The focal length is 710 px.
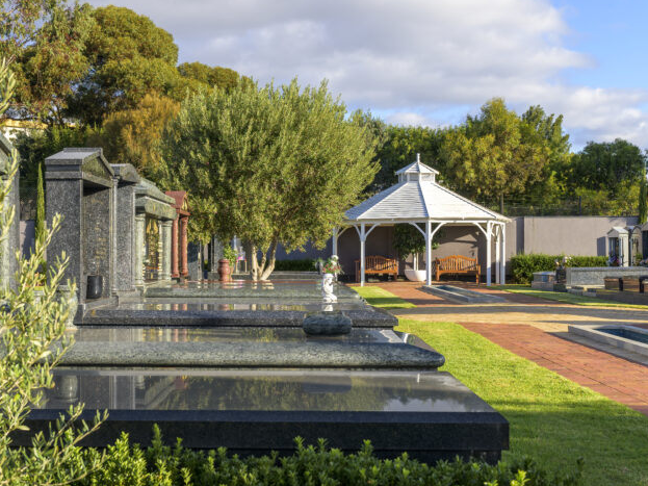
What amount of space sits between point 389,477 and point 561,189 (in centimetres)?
4921

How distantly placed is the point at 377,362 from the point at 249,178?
10599 mm

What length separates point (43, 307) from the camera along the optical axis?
8.42 feet

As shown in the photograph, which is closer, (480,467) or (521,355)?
(480,467)

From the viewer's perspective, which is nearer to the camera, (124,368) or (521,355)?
(124,368)

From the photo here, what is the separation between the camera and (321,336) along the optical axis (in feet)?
26.3

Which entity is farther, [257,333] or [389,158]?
[389,158]

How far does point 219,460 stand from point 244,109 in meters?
13.7

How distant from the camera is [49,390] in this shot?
509 centimetres

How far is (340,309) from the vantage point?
11.1 meters

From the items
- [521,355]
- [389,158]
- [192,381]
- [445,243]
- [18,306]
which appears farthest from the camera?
[389,158]

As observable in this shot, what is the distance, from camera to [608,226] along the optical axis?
123 feet

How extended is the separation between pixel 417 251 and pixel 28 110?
795 inches

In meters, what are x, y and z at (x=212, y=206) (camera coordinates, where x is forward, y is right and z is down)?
(16.68, -2.66, -0.87)

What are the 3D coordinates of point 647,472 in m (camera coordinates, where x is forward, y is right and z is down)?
(5.50, 2.39, 1.71)

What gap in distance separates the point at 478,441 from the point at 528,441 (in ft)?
6.54

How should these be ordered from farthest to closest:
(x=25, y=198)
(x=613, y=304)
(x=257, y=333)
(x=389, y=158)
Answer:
1. (x=389, y=158)
2. (x=25, y=198)
3. (x=613, y=304)
4. (x=257, y=333)

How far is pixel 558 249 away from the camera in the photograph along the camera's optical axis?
122 feet

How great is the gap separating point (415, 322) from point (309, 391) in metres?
10.8

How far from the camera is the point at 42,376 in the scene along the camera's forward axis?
98.0 inches

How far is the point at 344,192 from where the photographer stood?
17.6 meters

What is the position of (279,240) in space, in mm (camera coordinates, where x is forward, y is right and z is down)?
(18503, -1187, -55)

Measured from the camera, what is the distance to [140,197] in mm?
12861
